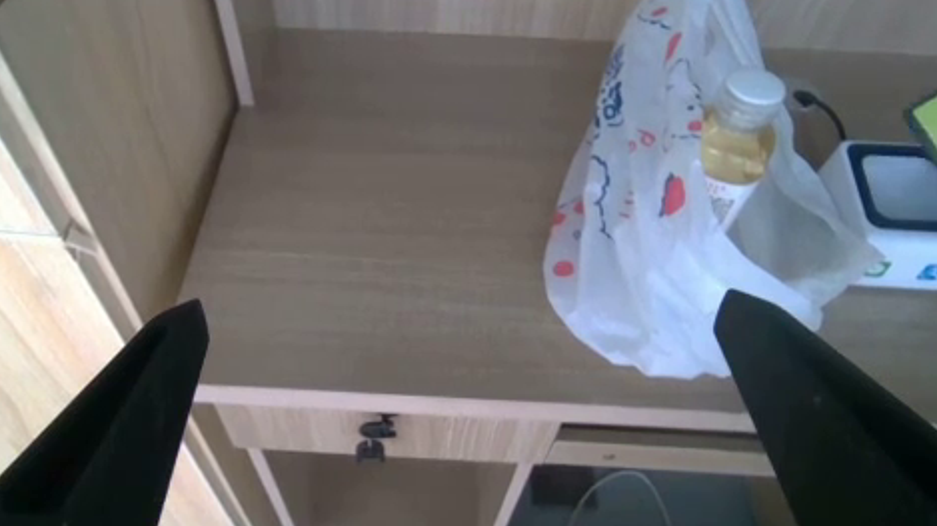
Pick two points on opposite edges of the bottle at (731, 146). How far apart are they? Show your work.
True size ≈ 4.4 cm
Edges: (701, 140), (770, 155)
Apparent size = √((770 − 701)² + (155 − 140)²) = 71 px
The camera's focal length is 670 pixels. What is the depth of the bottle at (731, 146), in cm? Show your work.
Distance from the camera = focal length × true size / apparent size = 670 × 4.4 / 71 = 41.5 cm
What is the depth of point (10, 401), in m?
0.62
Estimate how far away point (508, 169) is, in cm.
60.6
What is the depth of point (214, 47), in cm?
59.2
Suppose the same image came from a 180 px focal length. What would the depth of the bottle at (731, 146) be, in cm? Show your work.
Distance from the camera = focal length × true size / apparent size = 180 × 4.4 / 71 = 11.2 cm
